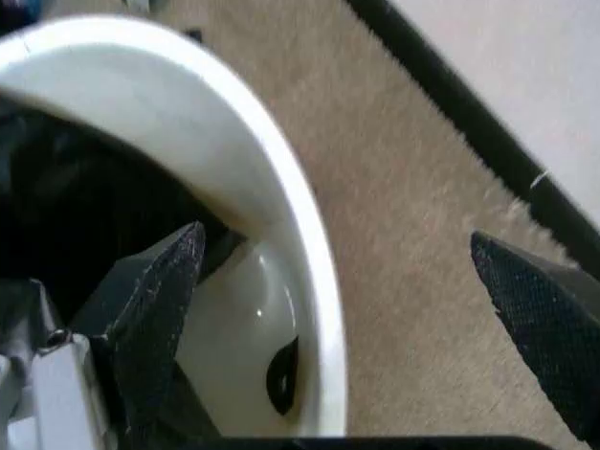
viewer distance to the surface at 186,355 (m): 0.384
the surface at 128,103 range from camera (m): 0.192
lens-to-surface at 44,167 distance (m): 0.187
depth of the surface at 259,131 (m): 0.139
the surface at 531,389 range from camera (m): 0.371
